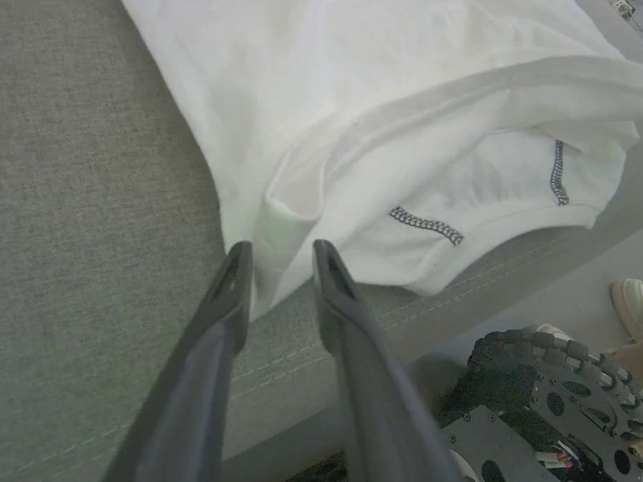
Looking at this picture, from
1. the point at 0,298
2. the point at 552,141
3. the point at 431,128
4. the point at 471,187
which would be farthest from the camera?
the point at 552,141

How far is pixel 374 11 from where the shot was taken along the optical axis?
0.613ft

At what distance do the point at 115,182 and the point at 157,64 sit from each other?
5.7 cm

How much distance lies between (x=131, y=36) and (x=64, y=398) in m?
0.16

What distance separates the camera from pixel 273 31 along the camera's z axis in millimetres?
156

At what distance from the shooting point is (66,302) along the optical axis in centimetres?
11.0

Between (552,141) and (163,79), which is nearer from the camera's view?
(163,79)

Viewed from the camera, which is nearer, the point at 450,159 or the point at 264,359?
the point at 264,359

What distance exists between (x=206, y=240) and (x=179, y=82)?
6.9 centimetres

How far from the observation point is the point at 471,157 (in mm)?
192

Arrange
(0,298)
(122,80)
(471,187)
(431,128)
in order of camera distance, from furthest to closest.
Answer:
(471,187) → (431,128) → (122,80) → (0,298)

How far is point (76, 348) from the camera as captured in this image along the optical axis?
10.9cm

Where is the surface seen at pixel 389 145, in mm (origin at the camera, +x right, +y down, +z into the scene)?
(30, -43, 157)

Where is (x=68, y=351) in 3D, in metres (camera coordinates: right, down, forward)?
(-0.088, 0.039, 0.108)

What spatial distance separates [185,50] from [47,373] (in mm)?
139

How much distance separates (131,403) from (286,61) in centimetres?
15.3

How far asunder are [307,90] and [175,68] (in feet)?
0.19

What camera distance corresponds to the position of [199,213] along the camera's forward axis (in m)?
0.14

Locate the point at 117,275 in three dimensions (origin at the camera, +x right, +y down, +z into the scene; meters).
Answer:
(-0.076, 0.013, 0.119)

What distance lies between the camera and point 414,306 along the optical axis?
179 millimetres

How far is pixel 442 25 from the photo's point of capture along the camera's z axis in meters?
0.19

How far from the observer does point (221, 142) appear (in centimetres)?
13.7

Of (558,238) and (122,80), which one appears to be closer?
(122,80)
